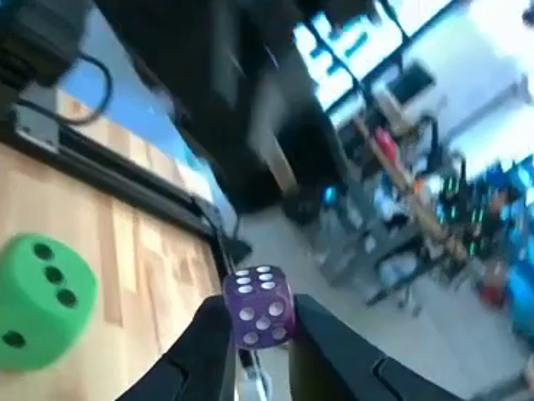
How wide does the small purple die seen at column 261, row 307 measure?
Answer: Something like 0.014 m.
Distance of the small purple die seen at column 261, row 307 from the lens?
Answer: 0.098 m or so.
